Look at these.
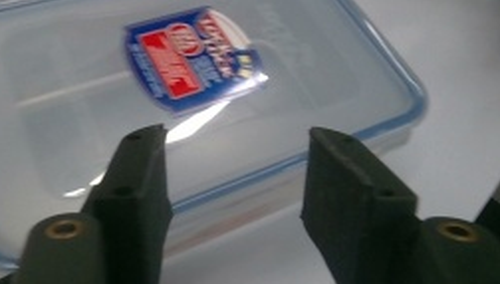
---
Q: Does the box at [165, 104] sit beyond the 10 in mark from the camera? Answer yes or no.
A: no
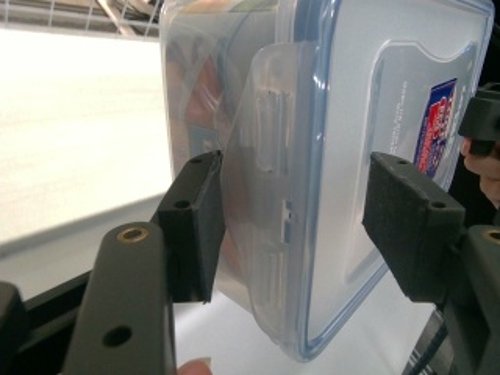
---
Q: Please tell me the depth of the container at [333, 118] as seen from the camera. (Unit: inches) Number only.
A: 4.2
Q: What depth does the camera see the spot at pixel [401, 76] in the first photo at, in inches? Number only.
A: 8.2
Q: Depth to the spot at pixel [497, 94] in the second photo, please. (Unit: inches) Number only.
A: 9.1
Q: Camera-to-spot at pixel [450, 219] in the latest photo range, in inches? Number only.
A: 3.1
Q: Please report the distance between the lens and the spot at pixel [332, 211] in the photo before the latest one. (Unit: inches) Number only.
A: 3.9
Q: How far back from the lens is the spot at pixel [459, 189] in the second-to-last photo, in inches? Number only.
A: 10.5
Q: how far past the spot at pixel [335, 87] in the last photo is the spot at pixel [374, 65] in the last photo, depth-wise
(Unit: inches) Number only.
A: 0.9
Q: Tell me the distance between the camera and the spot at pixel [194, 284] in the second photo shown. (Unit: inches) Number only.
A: 3.4
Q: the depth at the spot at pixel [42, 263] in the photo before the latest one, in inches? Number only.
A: 2.5
